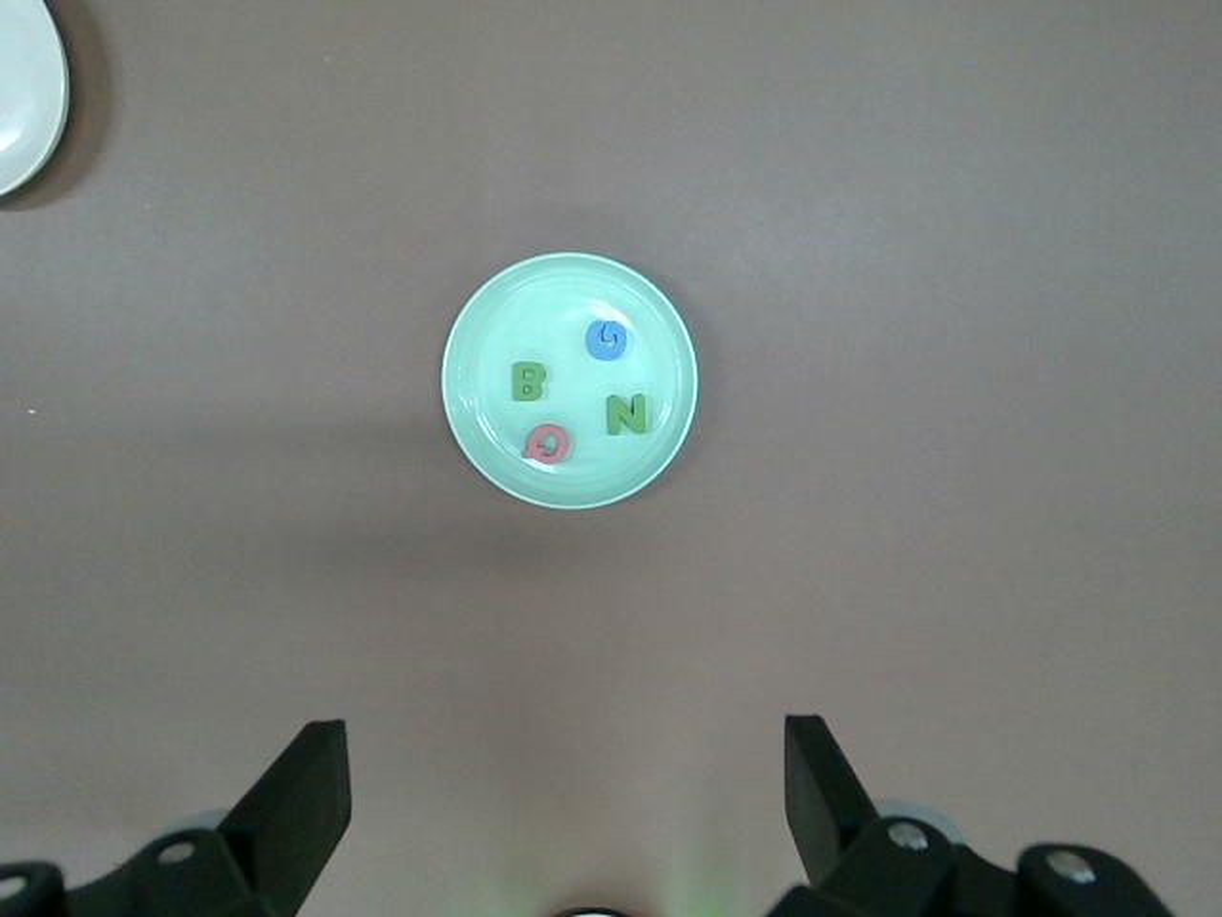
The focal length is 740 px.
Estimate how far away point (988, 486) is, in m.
0.605
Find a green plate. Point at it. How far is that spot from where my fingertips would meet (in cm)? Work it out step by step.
Where the fingertips would meet: at (566, 730), depth ≈ 16.4 cm
Green plate: at (480, 428), depth ≈ 59.6 cm
Ahead = object depth - fingertip depth = 59.6 - 16.4 = 43.2 cm
Right of the fingertips ≈ -9.8 cm
Down from the fingertips ≈ -8.6 cm
Distance = √(ahead² + right² + down²) = √(43.2² + (-9.8)² + (-8.6)²) = 45.1 cm
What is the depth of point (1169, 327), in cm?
57.6
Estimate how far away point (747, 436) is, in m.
0.603
